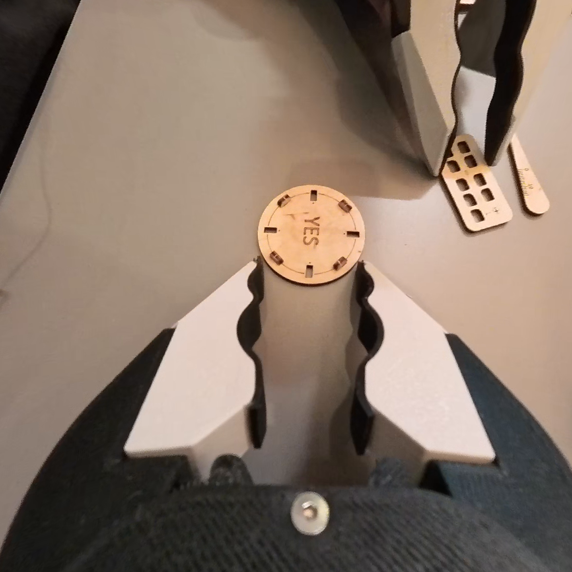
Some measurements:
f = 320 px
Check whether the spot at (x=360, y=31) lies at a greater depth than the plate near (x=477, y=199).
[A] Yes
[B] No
A
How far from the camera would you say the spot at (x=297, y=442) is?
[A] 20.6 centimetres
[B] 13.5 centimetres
B
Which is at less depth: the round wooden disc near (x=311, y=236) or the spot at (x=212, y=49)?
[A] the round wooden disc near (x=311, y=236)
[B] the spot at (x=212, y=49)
A
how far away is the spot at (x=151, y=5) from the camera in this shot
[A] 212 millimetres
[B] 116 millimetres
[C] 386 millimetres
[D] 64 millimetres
A
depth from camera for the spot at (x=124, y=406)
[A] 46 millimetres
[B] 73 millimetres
B
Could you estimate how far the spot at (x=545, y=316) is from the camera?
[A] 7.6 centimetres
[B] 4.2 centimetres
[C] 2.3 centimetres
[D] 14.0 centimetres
D
